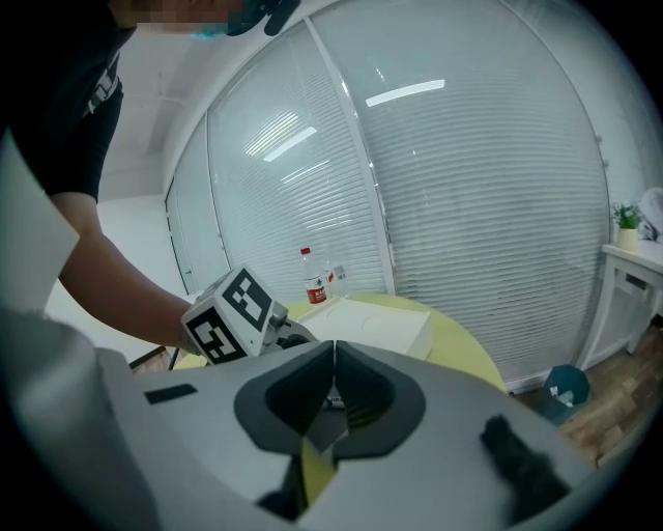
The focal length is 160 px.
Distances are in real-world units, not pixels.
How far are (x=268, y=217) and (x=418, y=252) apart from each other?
72.6 centimetres

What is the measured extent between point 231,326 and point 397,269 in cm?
54.8

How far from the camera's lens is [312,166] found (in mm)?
598

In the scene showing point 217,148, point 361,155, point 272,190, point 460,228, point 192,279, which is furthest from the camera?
point 192,279

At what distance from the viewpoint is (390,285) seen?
0.559 m

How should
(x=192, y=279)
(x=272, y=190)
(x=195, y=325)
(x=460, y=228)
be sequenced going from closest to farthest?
1. (x=195, y=325)
2. (x=460, y=228)
3. (x=272, y=190)
4. (x=192, y=279)

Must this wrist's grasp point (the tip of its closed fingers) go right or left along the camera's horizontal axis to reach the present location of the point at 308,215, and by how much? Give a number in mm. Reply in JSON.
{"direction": "left", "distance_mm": 105}

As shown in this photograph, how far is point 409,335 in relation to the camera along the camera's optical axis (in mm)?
214

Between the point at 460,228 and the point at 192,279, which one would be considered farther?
the point at 192,279

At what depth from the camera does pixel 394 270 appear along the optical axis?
553 millimetres

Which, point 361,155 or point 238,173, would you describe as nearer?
point 361,155

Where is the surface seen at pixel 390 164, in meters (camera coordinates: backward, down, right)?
(-0.469, -0.345, 0.196)

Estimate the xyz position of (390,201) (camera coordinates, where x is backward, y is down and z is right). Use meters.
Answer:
(-0.507, -0.218, 0.198)

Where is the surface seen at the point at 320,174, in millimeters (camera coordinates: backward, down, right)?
(-593, -370, -53)

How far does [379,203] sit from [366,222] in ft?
0.289

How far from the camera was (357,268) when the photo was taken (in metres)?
0.632

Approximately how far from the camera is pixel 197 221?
3.930 ft

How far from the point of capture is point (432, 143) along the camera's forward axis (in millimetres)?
385

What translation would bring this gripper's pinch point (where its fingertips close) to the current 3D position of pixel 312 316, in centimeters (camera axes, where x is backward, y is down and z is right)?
(-24.9, 7.1, -4.3)

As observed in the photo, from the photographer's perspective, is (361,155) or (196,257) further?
(196,257)

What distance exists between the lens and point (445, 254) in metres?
0.468

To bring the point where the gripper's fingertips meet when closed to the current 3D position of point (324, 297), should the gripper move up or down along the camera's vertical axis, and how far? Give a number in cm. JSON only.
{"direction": "down", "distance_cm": 6.4}

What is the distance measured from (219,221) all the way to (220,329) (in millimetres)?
1240

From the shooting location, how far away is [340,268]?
48.2 cm

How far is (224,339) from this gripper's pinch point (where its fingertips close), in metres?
0.094

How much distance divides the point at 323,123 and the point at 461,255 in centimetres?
73.2

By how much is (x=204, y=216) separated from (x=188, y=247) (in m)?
0.761
